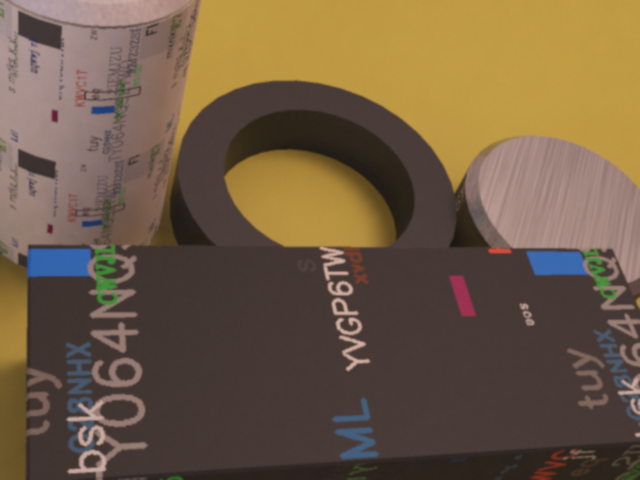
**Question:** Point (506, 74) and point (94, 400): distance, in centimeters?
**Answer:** 30.5 cm

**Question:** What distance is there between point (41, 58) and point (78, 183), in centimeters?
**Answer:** 5.0 cm

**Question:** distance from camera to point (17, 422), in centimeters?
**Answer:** 29.4 cm

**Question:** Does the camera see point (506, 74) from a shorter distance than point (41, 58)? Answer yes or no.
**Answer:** no

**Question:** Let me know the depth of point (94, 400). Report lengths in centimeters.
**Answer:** 23.6 cm

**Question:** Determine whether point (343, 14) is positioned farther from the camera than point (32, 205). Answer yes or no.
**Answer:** yes

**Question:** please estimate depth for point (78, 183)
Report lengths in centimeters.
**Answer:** 28.8 cm

